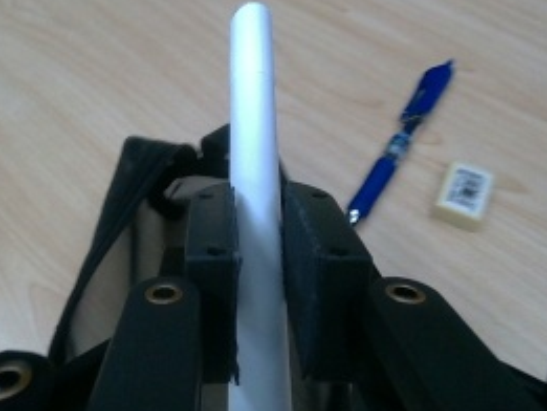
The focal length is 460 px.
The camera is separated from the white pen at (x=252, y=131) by 10.1cm.
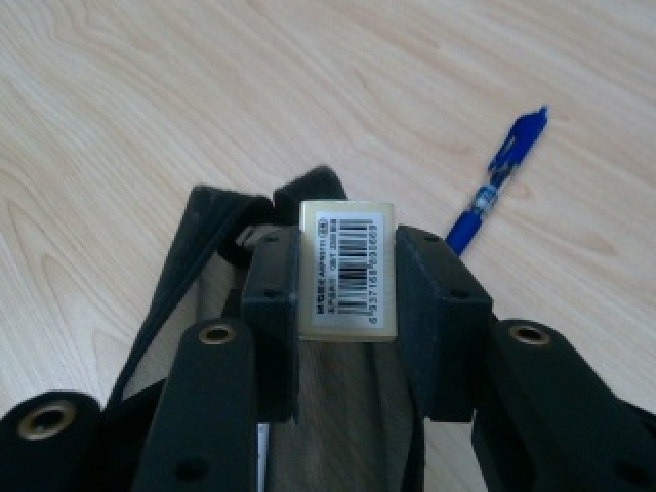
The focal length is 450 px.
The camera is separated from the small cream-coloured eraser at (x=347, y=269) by 10.9cm.
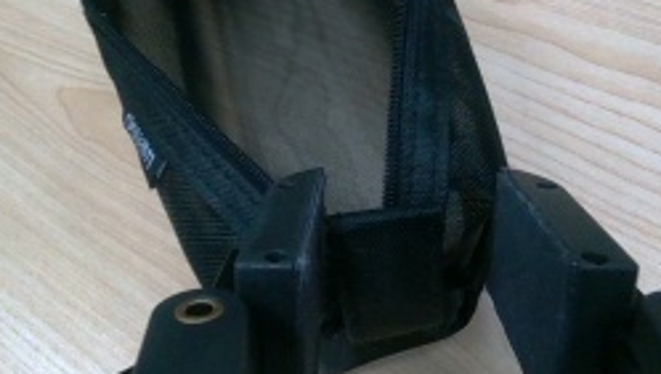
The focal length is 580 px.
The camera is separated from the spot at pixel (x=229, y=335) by 6.6cm.
